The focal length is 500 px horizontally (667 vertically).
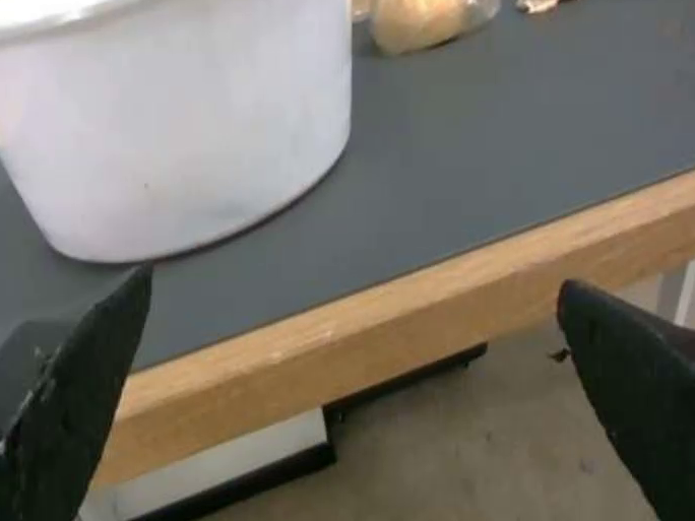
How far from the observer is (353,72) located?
0.40 metres

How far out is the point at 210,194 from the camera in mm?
222

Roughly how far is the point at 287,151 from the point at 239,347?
8.1 centimetres

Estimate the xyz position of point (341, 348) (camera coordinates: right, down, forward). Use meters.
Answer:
(-0.002, 0.026, 0.192)

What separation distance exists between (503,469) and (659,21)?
811mm

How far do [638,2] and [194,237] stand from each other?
0.37m

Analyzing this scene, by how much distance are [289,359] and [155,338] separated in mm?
57

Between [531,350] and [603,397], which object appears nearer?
[603,397]

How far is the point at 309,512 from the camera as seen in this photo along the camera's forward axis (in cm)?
102.7

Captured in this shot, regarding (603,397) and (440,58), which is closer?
(603,397)

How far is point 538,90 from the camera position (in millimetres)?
313

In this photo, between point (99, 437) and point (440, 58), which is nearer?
point (99, 437)

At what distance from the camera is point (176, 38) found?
18.4 centimetres

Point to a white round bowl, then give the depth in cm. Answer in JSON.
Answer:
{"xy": [152, 115], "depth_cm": 19.6}

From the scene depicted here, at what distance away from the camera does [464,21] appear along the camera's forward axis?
410 millimetres

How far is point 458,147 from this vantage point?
0.27 meters

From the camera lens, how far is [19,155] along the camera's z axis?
0.21m

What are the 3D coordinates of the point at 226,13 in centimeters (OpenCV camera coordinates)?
(-4.7, -7.1, 18.8)
